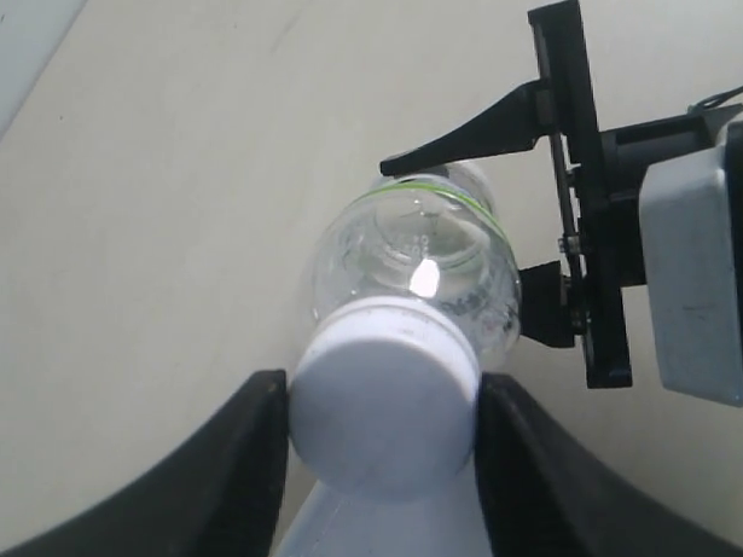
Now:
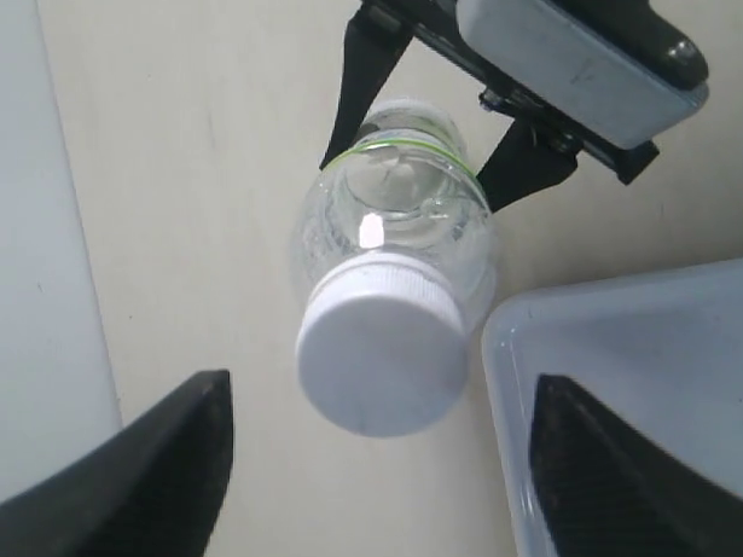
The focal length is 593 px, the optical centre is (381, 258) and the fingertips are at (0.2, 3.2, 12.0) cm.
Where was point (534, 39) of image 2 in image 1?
[694, 254]
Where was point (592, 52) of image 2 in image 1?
[724, 303]
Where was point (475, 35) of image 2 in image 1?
[651, 209]
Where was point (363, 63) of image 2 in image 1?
[503, 126]
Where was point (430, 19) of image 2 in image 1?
[582, 144]
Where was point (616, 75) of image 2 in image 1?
[718, 334]
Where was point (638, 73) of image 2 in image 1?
[736, 345]
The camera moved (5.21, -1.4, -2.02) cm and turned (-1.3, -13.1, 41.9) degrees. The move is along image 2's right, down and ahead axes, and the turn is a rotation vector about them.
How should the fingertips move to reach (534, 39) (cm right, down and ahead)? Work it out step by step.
In image 1: (694, 254)
Lens distortion: small
Without the rotation = (694, 254) rotated by (1.3, 13.1, -41.9) degrees = (777, -54)
Shift in x = 777 − 534 = 243 px
Pixels from centre = 777 − 381 = 396 px
Depth = (focal length × move right − pixels from centre × move ahead) / shift = (593 × 5.21 − 396 × (-2.02)) / 243 = (3089.53 − (-799.92)) / 243 = 3889.45 / 243 = 16.0 cm
Right of the camera = (x − centre x) × depth / focal length = (534 − 381) × 16.0 / 593 = 4.1 cm
Down from the camera = (y − centre y) × depth / focal length = (39 − 258) × 16.0 / 593 = -5.9 cm
Offset = (right, down, depth) − fingertips = (4.1, -5.9, 16.0) − (0.2, 3.2, 12.0) = (3.9, -9.1, 4.0) cm
Between the fingers? no
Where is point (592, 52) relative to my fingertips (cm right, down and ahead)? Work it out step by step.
In image 1: (724, 303)
Lens distortion: small
Without the rotation = (724, 303) rotated by (1.3, 13.1, -41.9) degrees = (848, -40)
Shift in x = 848 − 592 = 256 px
Pixels from centre = 848 − 381 = 467 px
Depth = (focal length × move right − pixels from centre × move ahead) / shift = (593 × 5.21 − 467 × (-2.02)) / 256 = (3089.53 − (-943.34)) / 256 = 4032.87 / 256 = 15.8 cm
Right of the camera = (x − centre x) × depth / focal length = (592 − 381) × 15.8 / 593 = 5.6 cm
Down from the camera = (y − centre y) × depth / focal length = (52 − 258) × 15.8 / 593 = -5.5 cm
Offset = (right, down, depth) − fingertips = (5.6, -5.5, 15.8) − (0.2, 3.2, 12.0) = (5.4, -8.7, 3.8) cm
Between the fingers? no
